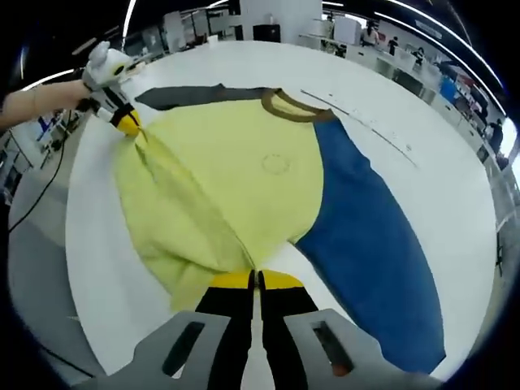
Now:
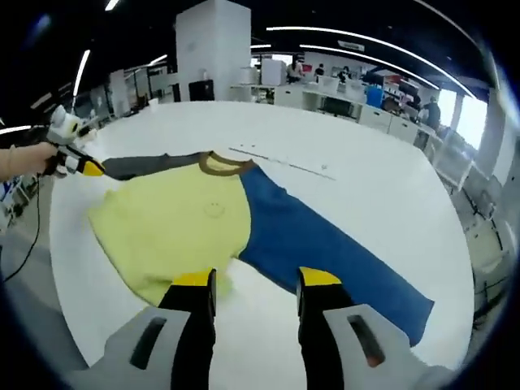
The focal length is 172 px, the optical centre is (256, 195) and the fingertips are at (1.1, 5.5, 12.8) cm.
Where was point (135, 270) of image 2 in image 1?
[148, 235]
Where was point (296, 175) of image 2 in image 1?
[380, 147]
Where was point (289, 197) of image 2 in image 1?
[372, 173]
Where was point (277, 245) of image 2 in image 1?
[349, 237]
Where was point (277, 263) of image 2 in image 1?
[338, 262]
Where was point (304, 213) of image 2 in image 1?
[385, 198]
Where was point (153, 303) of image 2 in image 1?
[163, 282]
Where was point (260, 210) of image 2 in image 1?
[336, 178]
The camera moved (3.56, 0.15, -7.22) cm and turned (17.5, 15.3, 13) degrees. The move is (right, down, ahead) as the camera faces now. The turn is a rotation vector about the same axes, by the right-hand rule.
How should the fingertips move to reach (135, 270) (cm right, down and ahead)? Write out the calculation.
Match in image 1: (148, 235)
Lens distortion: too large to triangulate
Depth ≈ 18.4 cm
Right of the camera ≈ -17.4 cm
Down from the camera ≈ 10.8 cm
From the fingertips = (right, down, depth) - fingertips = (-17.4, 10.8, 18.4) - (1.1, 5.5, 12.8) = (-18.5, 5.3, 5.6) cm
Between the fingers? no
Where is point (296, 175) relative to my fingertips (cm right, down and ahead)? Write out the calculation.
Match in image 1: (380, 147)
Lens distortion: too large to triangulate
Depth ≈ 35.7 cm
Right of the camera ≈ 8.6 cm
Down from the camera ≈ -4.1 cm
From the fingertips = (right, down, depth) - fingertips = (8.6, -4.1, 35.7) - (1.1, 5.5, 12.8) = (7.5, -9.6, 22.9) cm
Between the fingers? no
